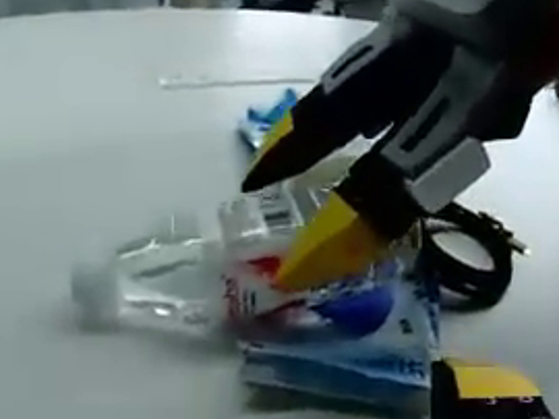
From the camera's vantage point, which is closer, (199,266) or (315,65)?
(199,266)

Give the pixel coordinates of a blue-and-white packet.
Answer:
(342,349)

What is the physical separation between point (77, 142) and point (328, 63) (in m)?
0.501

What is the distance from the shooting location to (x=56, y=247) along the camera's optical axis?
9.53 inches

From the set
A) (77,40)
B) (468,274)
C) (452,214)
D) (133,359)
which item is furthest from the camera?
(77,40)

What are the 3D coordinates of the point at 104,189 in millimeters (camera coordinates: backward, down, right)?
(-303, -14, -127)

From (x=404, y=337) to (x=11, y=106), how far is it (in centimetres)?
43.4

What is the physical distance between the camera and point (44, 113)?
39.6 cm

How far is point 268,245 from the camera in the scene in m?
0.196

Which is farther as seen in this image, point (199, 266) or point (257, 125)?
point (257, 125)

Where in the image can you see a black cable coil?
(475,256)

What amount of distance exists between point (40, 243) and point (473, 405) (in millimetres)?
248

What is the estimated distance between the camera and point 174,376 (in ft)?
0.625

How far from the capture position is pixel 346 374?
0.189 metres

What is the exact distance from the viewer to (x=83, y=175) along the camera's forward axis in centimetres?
31.4

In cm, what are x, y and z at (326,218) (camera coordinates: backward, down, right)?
(-17.1, 0.4, 1.8)

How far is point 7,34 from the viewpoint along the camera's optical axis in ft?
2.204

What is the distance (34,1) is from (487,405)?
1.314m

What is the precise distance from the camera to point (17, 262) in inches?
8.81
